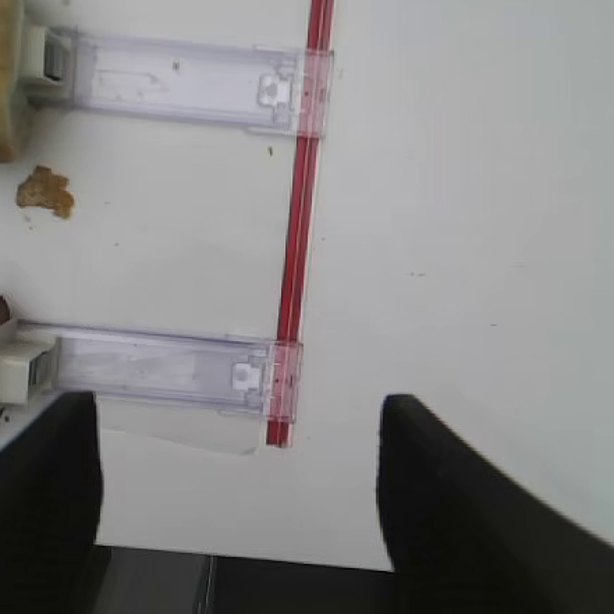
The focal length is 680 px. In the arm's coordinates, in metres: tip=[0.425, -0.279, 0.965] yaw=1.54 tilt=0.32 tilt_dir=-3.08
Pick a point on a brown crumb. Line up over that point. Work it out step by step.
Brown crumb: at (43, 190)
Where the gripper would land: (250, 301)
Error right in the image ~ -0.096 m
Error up in the image ~ 0.052 m
Image right, in the arm's axes = (cos(yaw), sin(yaw)) = (cos(1.54), sin(1.54)) = (0.031, 1.000)
Image up, in the arm's axes = (-sin(yaw), cos(yaw)) = (-1.000, 0.031)
Move = error right * image right + error up * image up = -0.096 * (0.031, 1.000) + 0.052 * (-1.000, 0.031) = (-0.055, -0.094) m
Target = tip + move = (0.425, -0.279) + (-0.055, -0.094) = (0.370, -0.373) m
Distance to move = sqrt((-0.055)**2 + (-0.094)**2) = 0.109 m
Lined up before moving (within 0.02 m)? 0.109 >= 0.02, so no
